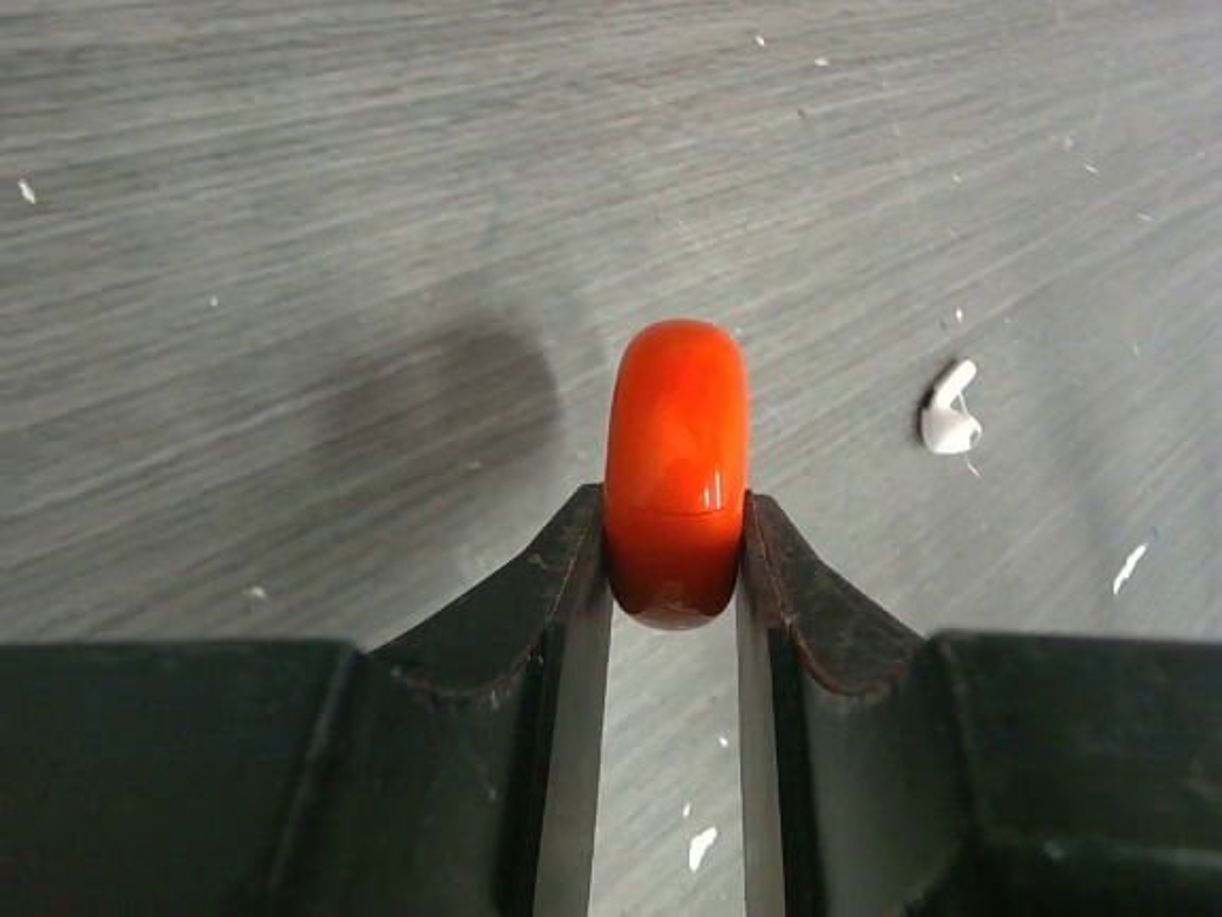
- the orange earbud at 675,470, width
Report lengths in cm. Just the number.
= 2.0
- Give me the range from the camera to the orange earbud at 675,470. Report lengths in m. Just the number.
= 0.113
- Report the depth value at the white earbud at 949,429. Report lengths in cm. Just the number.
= 24.7
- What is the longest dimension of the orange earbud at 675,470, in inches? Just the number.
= 1.8
